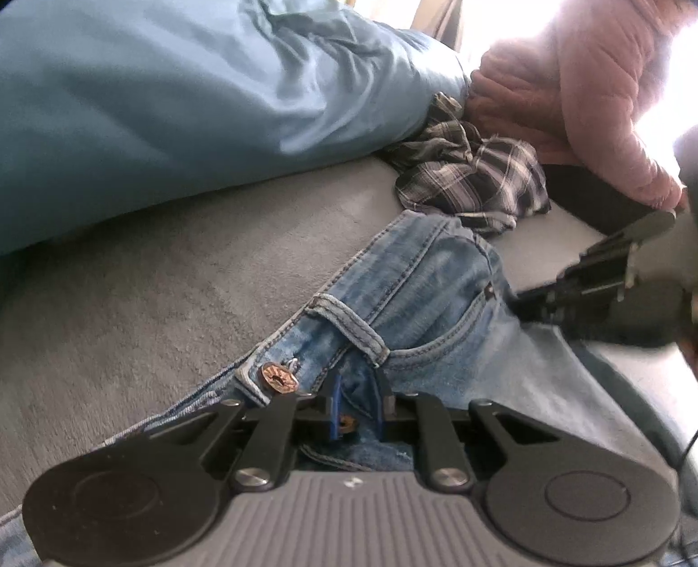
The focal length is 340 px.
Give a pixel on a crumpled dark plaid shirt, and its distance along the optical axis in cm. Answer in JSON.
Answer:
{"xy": [479, 178], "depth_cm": 26.3}

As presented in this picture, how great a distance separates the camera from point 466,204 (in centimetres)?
25.9

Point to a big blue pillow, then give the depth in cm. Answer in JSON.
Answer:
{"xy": [170, 93], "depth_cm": 11.9}

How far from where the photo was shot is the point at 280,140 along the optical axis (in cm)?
18.9

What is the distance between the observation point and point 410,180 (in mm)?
279

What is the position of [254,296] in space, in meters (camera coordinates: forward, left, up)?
(0.176, 0.051, -0.007)

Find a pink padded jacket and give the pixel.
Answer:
(610, 84)

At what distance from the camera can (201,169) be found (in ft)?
0.520

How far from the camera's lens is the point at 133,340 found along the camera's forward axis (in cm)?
13.8

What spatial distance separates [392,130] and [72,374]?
32.9 cm

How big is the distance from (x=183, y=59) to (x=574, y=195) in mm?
543

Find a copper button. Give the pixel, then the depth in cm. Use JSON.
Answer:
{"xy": [278, 376], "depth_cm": 13.2}

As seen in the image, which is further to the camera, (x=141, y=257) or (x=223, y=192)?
(x=223, y=192)

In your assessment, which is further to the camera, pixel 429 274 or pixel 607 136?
pixel 607 136

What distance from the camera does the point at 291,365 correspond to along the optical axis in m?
0.141

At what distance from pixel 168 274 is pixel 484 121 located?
1.823ft

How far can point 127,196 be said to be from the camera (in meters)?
0.133

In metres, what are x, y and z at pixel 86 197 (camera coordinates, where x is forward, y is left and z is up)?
(0.112, 0.117, 0.041)

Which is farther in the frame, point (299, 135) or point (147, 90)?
point (299, 135)

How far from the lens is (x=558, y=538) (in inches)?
1.37

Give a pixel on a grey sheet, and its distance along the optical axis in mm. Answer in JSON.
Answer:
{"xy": [147, 286], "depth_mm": 162}

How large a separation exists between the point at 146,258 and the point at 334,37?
273mm
